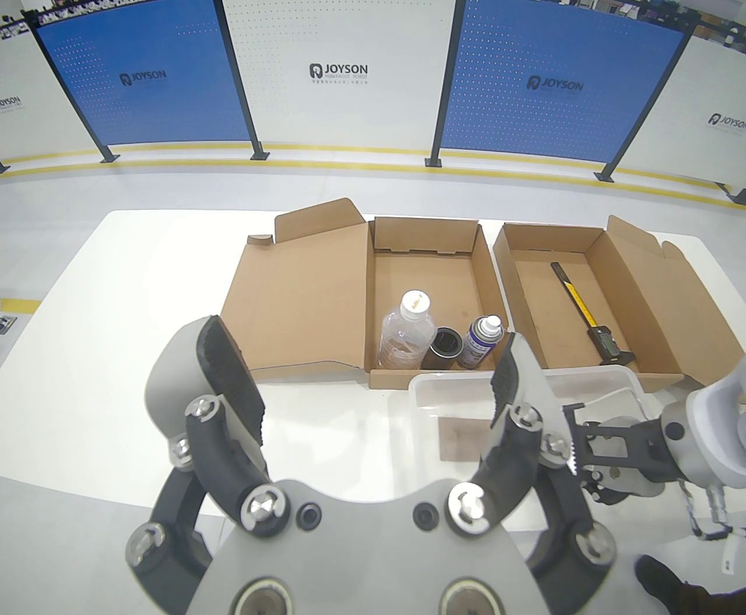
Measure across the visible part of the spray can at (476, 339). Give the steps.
Physical size ≈ 4.0 cm
Edge pixels: (467, 332), (491, 350)
Size in pixels = √((491 − 467)² + (350 − 332)²) = 30 px
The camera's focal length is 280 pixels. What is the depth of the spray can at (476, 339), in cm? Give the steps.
Distance = focal length × physical size / size in pixels = 280 × 4.0 / 30 = 37.3 cm
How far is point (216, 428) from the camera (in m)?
0.08
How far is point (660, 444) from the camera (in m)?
0.21
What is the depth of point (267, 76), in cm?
189.0
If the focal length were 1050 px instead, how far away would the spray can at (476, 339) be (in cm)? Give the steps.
Distance = focal length × physical size / size in pixels = 1050 × 4.0 / 30 = 140.0 cm
